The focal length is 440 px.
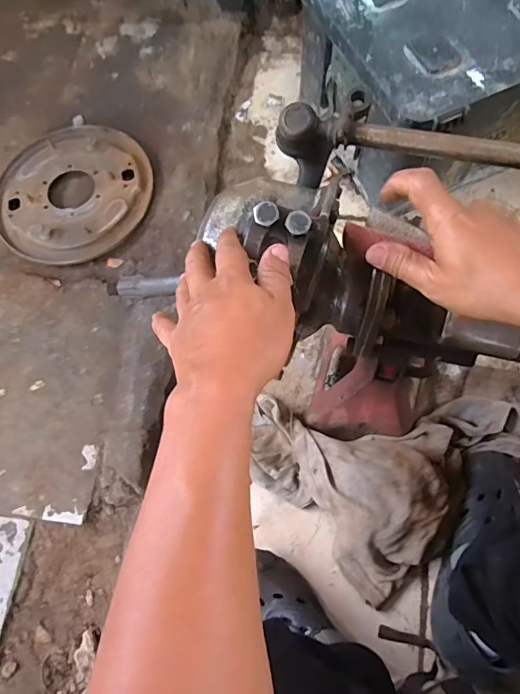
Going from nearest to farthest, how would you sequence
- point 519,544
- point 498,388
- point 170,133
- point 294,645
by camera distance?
point 294,645 < point 519,544 < point 498,388 < point 170,133

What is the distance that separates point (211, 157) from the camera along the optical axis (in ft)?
2.792

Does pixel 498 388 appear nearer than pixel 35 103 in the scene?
Yes

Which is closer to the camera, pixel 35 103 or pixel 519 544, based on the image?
pixel 519 544

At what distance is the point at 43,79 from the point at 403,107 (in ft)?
2.414

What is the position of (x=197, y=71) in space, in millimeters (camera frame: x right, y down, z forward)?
(-125, -548, 909)

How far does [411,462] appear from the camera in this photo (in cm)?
56.5

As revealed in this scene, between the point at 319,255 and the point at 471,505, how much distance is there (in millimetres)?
426

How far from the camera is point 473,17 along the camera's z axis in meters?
0.666

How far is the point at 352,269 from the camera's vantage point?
0.391 m

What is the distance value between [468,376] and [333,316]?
38.1cm

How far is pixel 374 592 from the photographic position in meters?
0.581

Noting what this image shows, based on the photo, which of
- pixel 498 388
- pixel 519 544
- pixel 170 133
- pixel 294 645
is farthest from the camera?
pixel 170 133

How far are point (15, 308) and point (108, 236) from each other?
0.202m

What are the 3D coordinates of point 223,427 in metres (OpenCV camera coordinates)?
(-0.020, 0.044, 0.240)

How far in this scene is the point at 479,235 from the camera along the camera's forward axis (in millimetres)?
295

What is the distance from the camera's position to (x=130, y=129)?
87.9cm

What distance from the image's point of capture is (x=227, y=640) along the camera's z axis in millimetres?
193

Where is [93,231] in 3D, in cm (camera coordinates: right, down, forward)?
(-29.3, -20.3, 79.2)

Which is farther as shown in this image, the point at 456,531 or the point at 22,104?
the point at 22,104

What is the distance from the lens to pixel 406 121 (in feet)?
2.032

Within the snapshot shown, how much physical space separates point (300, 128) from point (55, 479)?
0.583 meters

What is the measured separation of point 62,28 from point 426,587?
1.242 metres
